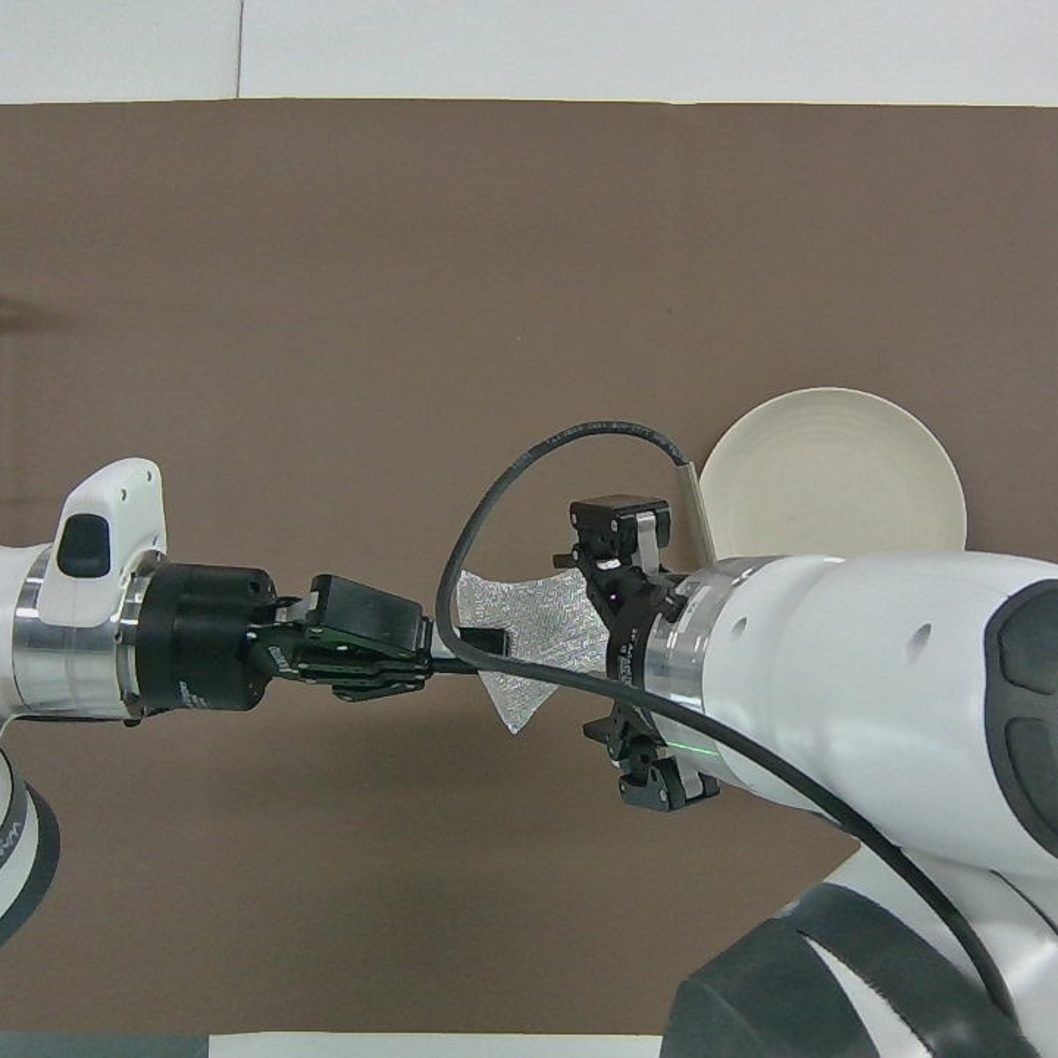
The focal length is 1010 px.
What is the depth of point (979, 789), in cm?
23.9
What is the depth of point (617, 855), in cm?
82.8
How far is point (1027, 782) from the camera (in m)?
0.232
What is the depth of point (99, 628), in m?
0.476
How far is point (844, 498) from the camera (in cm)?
84.8
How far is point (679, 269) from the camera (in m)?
0.885
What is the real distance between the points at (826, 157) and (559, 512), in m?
0.393
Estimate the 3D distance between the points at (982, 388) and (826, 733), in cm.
67.0
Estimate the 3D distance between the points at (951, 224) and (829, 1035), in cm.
77.4
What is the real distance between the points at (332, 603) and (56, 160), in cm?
66.6
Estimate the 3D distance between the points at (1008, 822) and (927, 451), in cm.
64.3
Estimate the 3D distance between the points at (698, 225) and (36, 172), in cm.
58.9
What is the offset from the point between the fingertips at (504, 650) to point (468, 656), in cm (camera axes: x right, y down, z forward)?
-1.8, 0.2, -1.2
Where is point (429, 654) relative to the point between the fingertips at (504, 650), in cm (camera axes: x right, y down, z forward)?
-3.6, 0.0, -1.9
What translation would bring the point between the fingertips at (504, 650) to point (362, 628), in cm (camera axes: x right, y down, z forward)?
-6.1, -1.7, -5.6
